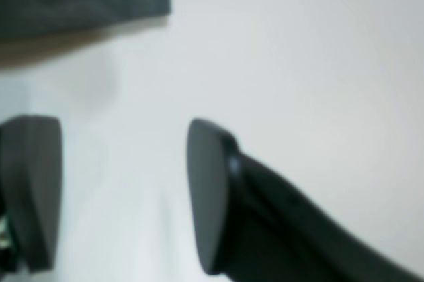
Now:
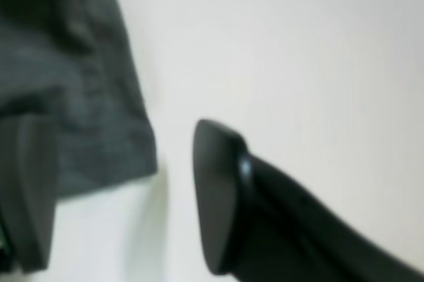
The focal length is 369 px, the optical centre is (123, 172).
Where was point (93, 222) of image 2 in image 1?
out of view
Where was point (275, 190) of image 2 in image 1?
on the gripper
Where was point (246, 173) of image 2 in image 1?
on the gripper
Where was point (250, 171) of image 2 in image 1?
on the gripper
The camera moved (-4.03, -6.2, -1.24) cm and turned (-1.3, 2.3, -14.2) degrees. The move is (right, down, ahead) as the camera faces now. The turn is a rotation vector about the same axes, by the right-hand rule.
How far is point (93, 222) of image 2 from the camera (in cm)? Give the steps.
In image 1: out of view, so can't triangulate
Depth ≈ 13.4 cm
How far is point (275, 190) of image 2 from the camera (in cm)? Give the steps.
In image 1: it moves with the camera, so can't triangulate
Depth ≈ 7.8 cm
